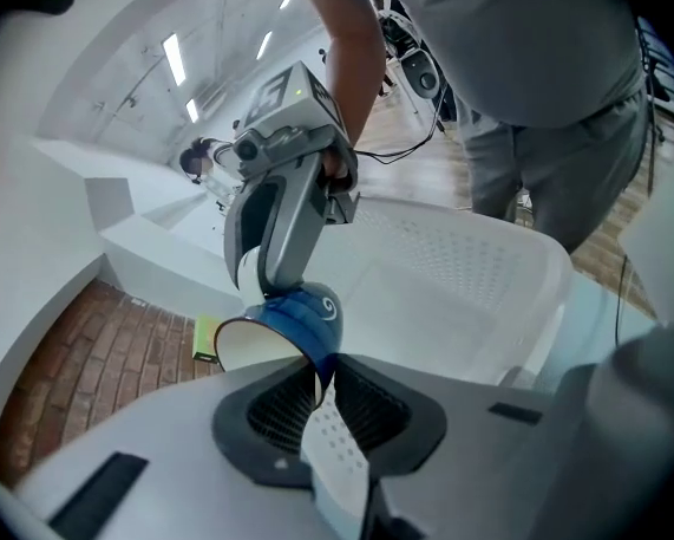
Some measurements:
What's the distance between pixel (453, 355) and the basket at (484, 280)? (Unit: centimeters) 14.3 cm
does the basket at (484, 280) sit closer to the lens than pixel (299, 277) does No
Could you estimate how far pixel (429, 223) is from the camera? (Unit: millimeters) 182 mm
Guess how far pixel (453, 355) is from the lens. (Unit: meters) 0.255 m
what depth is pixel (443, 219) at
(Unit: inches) 6.3 in
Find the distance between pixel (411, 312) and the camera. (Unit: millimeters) 335 mm
